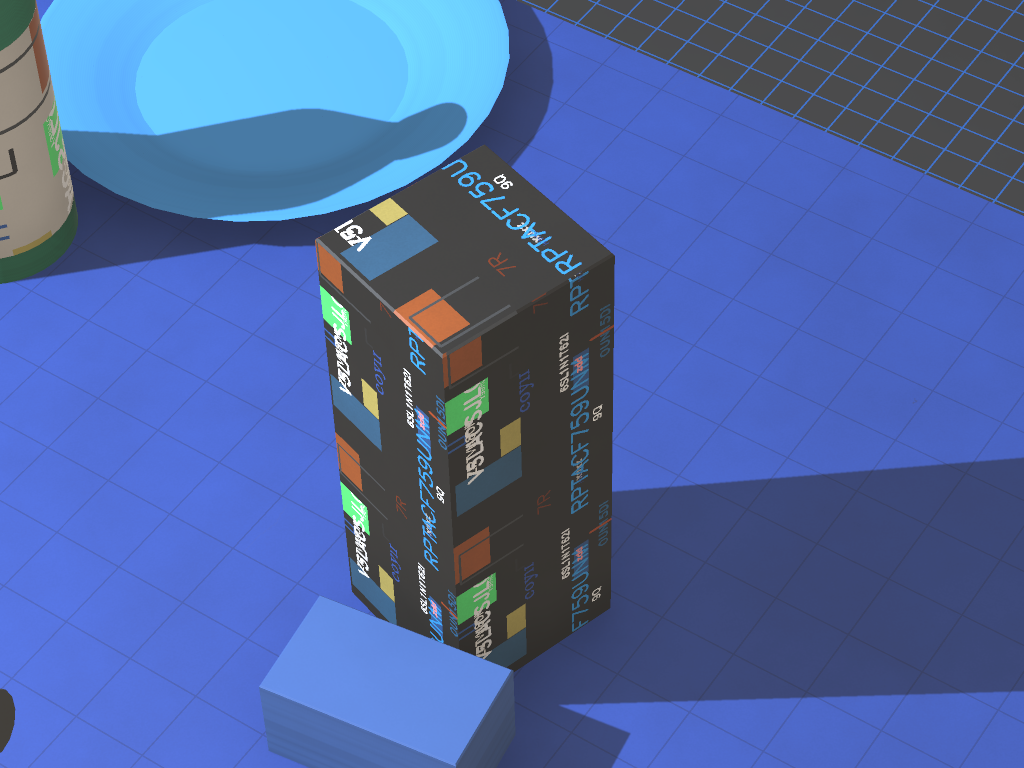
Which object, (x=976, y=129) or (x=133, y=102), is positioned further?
(x=976, y=129)

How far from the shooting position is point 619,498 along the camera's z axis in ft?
3.499

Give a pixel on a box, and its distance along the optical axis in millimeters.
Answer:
(473,409), 888 millimeters

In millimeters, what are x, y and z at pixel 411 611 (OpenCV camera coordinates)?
(-37, 83, 995)

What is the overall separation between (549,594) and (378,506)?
7.4cm

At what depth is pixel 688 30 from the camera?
2.167m

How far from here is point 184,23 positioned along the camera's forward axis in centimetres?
125.4

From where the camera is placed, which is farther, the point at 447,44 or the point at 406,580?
the point at 447,44

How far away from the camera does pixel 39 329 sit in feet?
3.717

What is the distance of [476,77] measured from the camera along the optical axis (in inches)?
47.57

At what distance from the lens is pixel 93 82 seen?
47.98 inches

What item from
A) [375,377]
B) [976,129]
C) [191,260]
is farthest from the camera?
[976,129]

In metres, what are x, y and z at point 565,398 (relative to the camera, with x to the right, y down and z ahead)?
(0.018, 0.005, 0.920)

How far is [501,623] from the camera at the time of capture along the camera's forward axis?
0.983 meters

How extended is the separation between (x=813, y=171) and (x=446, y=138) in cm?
16.1

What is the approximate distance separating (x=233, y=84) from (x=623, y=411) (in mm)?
259

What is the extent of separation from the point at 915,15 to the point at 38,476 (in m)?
1.252

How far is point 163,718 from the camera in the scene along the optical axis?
1.001 meters
